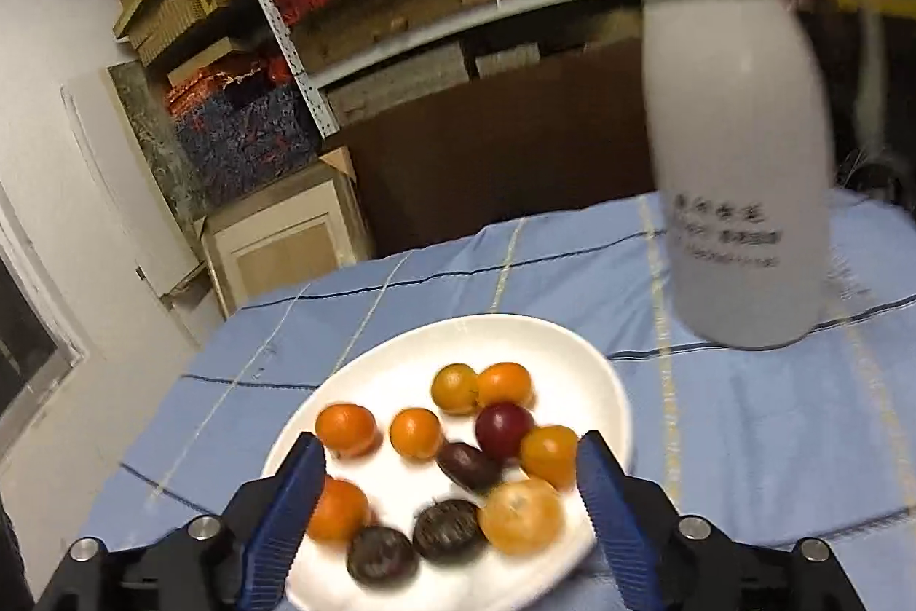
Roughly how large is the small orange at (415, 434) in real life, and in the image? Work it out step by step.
Real size ≈ 3.6 cm
Edge pixels: (389, 434), (442, 434)
Size in pixels = 442 - 389 = 53 px
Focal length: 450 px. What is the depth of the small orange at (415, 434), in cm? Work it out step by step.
Distance = focal length · real size / size in pixels = 450 · 3.6 / 53 = 30.6 cm
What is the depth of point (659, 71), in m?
0.223
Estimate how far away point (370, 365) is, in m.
0.378
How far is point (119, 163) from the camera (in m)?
1.089
